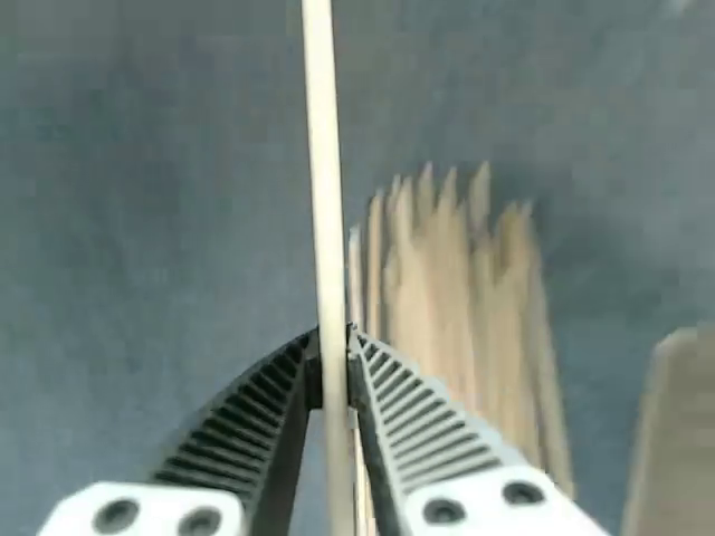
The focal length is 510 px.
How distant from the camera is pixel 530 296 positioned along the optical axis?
0.967 feet

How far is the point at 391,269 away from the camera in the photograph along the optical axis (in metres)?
0.303

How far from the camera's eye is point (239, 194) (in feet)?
1.017

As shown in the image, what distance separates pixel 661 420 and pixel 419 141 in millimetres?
213

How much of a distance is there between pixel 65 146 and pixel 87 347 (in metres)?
0.129

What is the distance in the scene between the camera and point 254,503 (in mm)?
78

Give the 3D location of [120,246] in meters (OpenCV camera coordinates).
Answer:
(-0.138, -0.009, 0.309)

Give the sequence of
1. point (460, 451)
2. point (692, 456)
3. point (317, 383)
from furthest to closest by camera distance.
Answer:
point (692, 456) > point (317, 383) > point (460, 451)

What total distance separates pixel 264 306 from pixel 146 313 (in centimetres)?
7.0

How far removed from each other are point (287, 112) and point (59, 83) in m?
0.151

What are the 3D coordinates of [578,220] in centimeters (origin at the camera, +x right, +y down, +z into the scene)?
(13.6, -2.4, 30.1)

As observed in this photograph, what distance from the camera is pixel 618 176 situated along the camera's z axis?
305 mm

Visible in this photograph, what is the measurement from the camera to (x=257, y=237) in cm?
30.3

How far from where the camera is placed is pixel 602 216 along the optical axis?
0.300 metres

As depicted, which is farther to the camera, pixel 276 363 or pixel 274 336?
pixel 274 336

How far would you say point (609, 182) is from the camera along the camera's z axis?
305 mm

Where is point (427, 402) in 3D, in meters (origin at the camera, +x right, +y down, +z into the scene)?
(0.015, 0.027, 0.098)

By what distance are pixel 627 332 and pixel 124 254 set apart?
0.296 m

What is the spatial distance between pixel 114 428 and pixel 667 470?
1.019 feet

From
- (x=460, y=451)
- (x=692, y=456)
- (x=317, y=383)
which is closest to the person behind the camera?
(x=460, y=451)

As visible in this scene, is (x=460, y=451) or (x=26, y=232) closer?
(x=460, y=451)

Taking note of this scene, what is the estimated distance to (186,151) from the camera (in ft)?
1.044

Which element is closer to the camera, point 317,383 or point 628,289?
point 317,383
